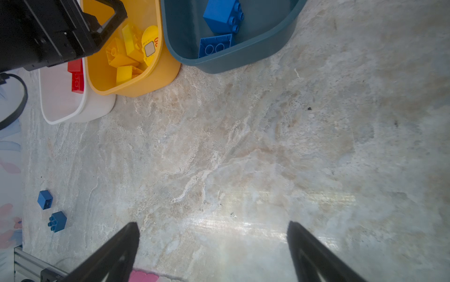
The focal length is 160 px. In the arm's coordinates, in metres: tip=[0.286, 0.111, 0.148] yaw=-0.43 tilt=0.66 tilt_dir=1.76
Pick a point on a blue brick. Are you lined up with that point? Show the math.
Blue brick: at (222, 15)
Where the gripper would land if lowered straight down: (251, 184)
Error right in the image: about -0.026 m
Error up in the image: about 0.206 m
Image right, in the arm's axes = (cos(yaw), sin(yaw)) = (cos(-0.43), sin(-0.43)) = (0.909, -0.417)
Image up, in the arm's axes = (-sin(yaw), cos(yaw)) = (0.417, 0.909)
Move = error right * image right + error up * image up = -0.026 * (0.909, -0.417) + 0.206 * (0.417, 0.909) = (0.062, 0.198) m
New position = tip + move = (0.286, 0.111) + (0.062, 0.198) = (0.348, 0.309) m
Length of the move = sqrt(0.062^2 + 0.198^2) = 0.207 m
Lined up (within 0.02 m)? 0.207 >= 0.02, so no
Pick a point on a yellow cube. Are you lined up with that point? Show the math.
Yellow cube: at (116, 51)
Where the gripper would land if lowered straight down: (251, 184)
Error right in the image: about -0.215 m
Error up in the image: about 0.202 m
Image right, in the arm's axes = (cos(yaw), sin(yaw)) = (cos(-0.43), sin(-0.43)) = (0.909, -0.417)
Image up, in the arm's axes = (-sin(yaw), cos(yaw)) = (0.417, 0.909)
Move = error right * image right + error up * image up = -0.215 * (0.909, -0.417) + 0.202 * (0.417, 0.909) = (-0.111, 0.273) m
New position = tip + move = (0.286, 0.111) + (-0.111, 0.273) = (0.175, 0.384) m
Length of the move = sqrt((-0.111)^2 + 0.273^2) = 0.295 m
Lined up (within 0.02 m)? 0.295 >= 0.02, so no
